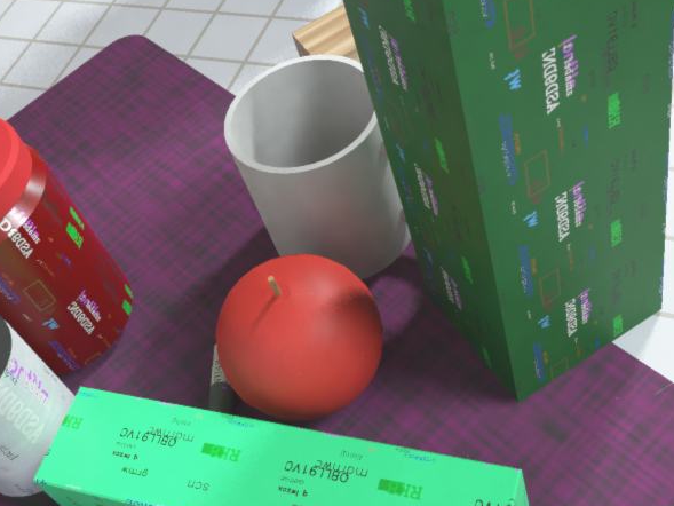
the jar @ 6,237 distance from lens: 38 cm
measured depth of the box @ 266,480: 35 cm
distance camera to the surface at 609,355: 39 cm
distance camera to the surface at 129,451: 37 cm
